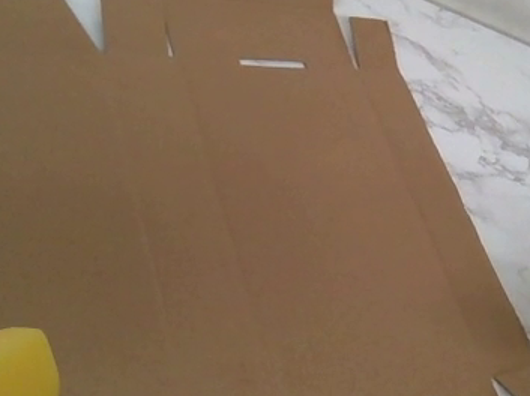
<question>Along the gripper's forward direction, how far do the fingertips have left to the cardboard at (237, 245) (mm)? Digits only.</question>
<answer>228</answer>
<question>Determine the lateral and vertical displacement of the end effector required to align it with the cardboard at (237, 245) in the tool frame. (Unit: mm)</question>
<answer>left by 71 and down by 141</answer>
